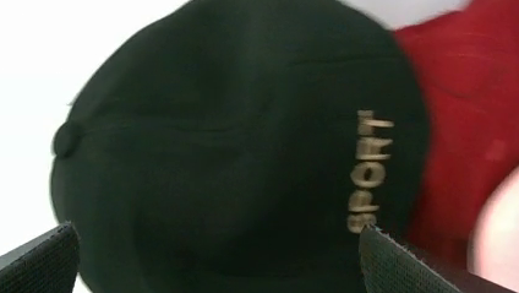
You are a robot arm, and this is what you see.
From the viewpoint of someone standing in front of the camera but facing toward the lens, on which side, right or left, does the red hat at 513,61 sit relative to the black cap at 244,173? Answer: left
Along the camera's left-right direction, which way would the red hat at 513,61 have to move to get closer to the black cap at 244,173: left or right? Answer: left
